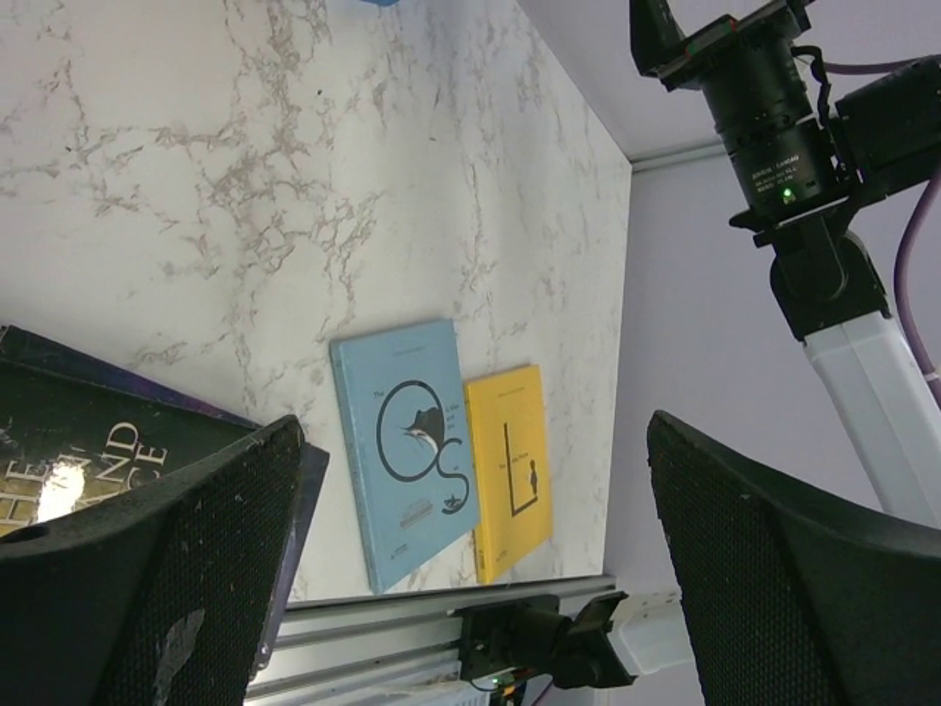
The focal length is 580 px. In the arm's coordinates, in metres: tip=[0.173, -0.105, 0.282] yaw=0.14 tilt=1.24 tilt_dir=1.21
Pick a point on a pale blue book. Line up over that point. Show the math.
Pale blue book: at (400, 393)
Going straight down, the gripper lands at: (89, 420)
Error right in the image ≈ 0.252 m
Error up in the image ≈ 0.020 m
Image right, in the arm's axes = (cos(yaw), sin(yaw)) = (cos(0.14), sin(0.14)) = (0.990, 0.140)
Image up, in the arm's axes = (-sin(yaw), cos(yaw)) = (-0.140, 0.990)
Move = error right * image right + error up * image up = 0.252 * (0.990, 0.140) + 0.020 * (-0.140, 0.990) = (0.247, 0.055) m
New position = tip + move = (0.173, -0.105) + (0.247, 0.055) = (0.420, -0.050) m
Length of the move = sqrt(0.247^2 + 0.055^2) = 0.253 m
Lined up already (within 0.02 m)? 0.253 >= 0.02, so no
